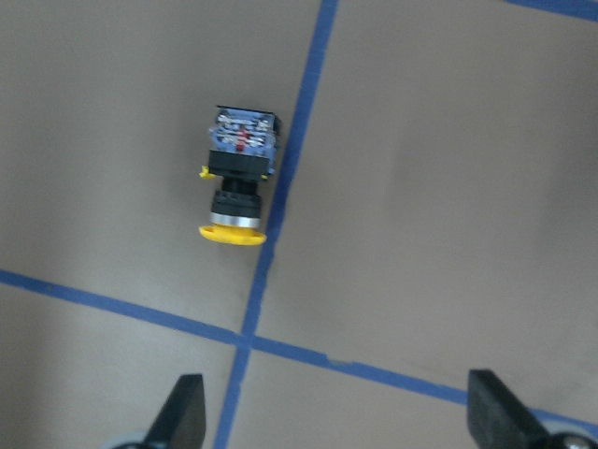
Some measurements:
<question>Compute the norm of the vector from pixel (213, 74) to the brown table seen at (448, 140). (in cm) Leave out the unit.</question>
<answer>14.5</answer>
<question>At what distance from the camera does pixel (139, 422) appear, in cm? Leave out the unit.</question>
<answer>30.3</answer>
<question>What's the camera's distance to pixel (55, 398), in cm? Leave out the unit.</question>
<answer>30.7</answer>
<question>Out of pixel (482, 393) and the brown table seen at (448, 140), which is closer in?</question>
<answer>pixel (482, 393)</answer>
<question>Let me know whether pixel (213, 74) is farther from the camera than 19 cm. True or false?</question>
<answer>True</answer>
